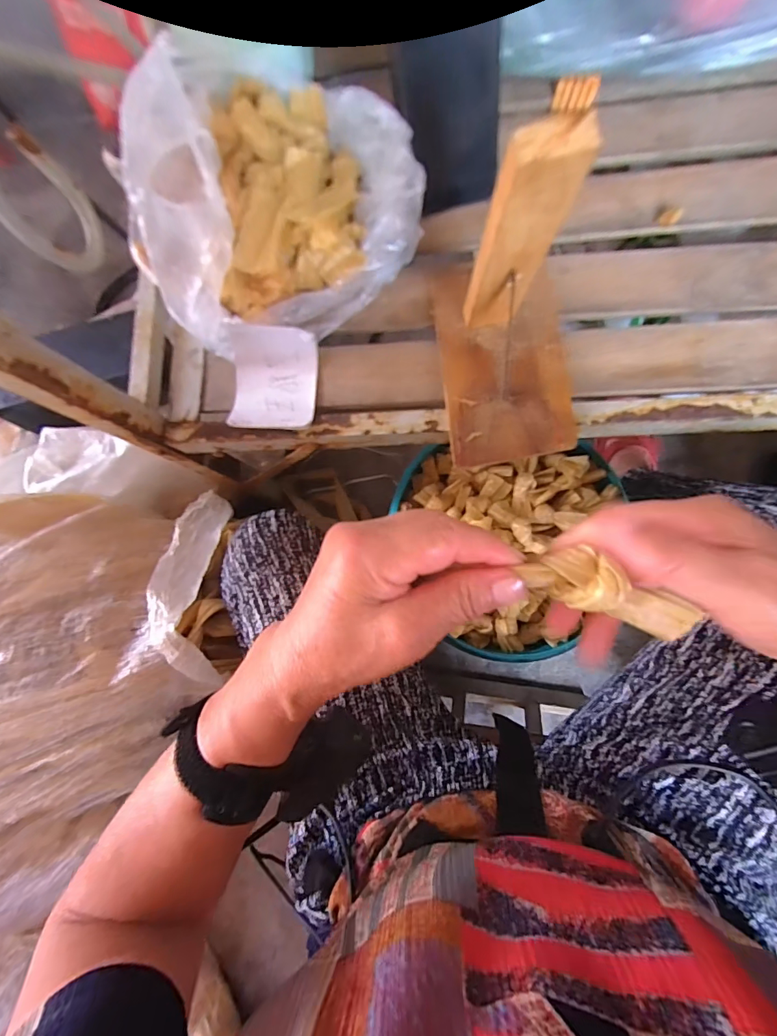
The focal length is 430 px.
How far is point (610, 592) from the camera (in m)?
0.182
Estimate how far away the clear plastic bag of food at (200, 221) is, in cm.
37.2
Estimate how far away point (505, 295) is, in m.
0.236
